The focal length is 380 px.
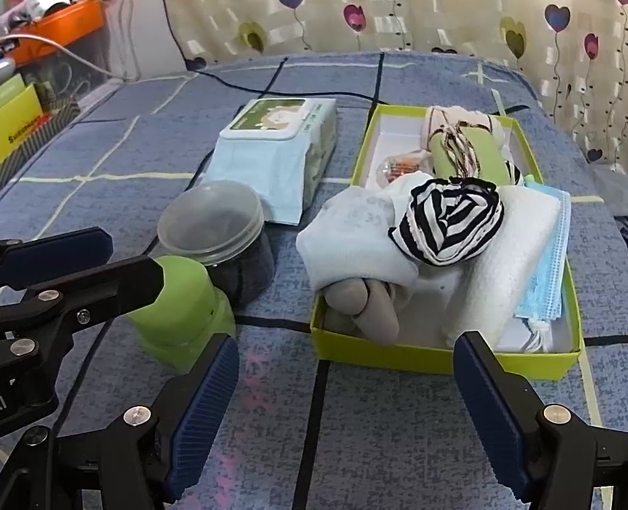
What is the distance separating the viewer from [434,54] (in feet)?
1.758

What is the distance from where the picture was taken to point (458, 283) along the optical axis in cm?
20.7

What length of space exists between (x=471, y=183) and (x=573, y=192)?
0.582 feet

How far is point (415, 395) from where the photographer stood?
19.8 centimetres

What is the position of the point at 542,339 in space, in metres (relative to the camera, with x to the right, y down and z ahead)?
(0.138, 0.053, 0.198)

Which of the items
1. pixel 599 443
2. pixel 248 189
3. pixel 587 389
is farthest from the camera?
pixel 248 189

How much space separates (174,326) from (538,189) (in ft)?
0.735

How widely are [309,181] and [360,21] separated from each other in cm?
43.7

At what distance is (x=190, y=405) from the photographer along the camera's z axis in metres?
0.083

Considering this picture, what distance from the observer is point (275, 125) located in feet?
0.948

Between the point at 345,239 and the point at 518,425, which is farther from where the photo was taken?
the point at 345,239

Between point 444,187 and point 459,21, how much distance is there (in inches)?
19.19

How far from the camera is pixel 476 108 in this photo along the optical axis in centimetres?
41.9

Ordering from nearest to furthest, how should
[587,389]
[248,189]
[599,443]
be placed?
[599,443] → [587,389] → [248,189]

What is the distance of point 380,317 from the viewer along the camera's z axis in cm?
18.0

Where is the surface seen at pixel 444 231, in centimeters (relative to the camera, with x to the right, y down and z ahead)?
(6.9, -1.2, 19.4)

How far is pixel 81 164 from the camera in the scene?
1.412 ft

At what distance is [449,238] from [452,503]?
140 millimetres

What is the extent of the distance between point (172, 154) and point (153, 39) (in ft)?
1.574

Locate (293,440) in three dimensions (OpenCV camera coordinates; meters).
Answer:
(-0.012, 0.100, 0.187)

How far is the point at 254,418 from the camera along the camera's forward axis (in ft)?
0.653

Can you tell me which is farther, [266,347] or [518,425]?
[266,347]
